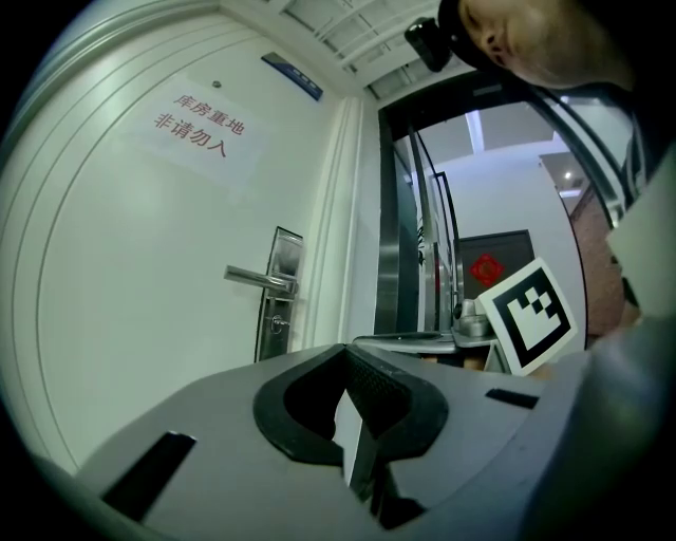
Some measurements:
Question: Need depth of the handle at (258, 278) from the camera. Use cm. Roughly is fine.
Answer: Approximately 24 cm.

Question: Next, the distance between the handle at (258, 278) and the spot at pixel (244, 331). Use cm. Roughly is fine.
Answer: They're about 12 cm apart.

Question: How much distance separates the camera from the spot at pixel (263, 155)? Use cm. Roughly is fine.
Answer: It's about 32 cm away.

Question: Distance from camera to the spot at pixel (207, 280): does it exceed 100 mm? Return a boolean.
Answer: true

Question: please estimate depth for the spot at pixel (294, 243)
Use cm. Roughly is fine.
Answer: The depth is 37 cm.

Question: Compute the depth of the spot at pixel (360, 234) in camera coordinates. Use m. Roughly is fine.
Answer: It's 0.53 m away.

